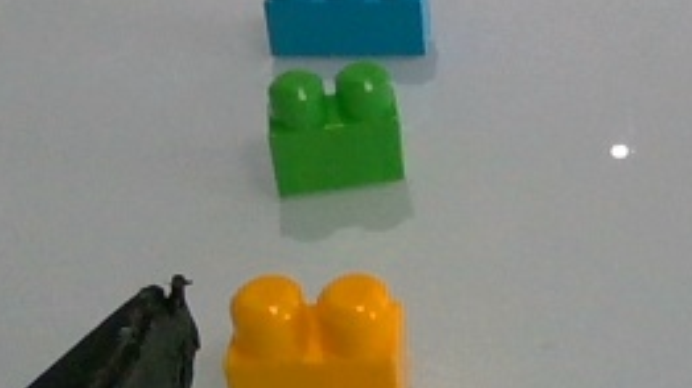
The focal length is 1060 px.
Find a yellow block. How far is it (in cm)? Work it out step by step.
Position in the image: (315, 352)
Opposite edges: (225, 355), (405, 355)
Size in pixels = 405 - 225 = 180 px
Real size ~ 6.5 cm
Depth = focal length * real size / size in pixels = 1060 * 6.5 / 180 = 38.3 cm
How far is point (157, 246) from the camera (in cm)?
50.2
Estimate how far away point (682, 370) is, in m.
0.42
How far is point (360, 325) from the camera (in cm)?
37.0
